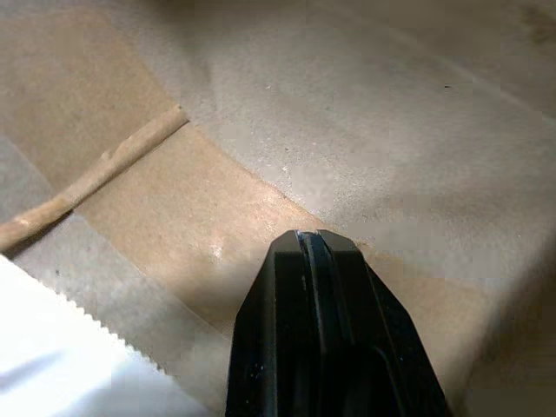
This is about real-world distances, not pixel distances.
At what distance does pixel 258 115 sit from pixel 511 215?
89 mm

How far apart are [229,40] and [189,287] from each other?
0.093m

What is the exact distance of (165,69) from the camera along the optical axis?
5.01 inches

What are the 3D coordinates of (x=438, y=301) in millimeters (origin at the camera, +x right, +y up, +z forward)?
(48, -27, 98)

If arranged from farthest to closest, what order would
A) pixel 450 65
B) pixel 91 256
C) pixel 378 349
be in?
pixel 450 65 → pixel 91 256 → pixel 378 349

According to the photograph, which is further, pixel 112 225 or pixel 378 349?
pixel 112 225

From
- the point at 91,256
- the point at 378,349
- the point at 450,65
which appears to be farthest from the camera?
the point at 450,65

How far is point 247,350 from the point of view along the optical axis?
0.205 feet

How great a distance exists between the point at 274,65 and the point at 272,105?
17 mm

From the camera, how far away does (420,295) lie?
0.326 feet

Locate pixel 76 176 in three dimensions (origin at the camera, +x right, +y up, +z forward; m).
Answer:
(-0.057, 0.009, 0.098)

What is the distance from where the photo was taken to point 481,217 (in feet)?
0.354

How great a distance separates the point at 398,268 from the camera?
0.104 metres

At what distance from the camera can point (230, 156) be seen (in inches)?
4.66

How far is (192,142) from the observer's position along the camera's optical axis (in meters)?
0.117

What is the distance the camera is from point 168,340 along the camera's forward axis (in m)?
0.089

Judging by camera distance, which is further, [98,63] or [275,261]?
[98,63]

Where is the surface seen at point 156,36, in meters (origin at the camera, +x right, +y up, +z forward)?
(-0.044, 0.065, 0.128)

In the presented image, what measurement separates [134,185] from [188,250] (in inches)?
1.04

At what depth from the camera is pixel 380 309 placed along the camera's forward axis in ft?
0.212

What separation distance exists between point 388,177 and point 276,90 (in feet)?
0.166

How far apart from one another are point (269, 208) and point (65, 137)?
66 millimetres
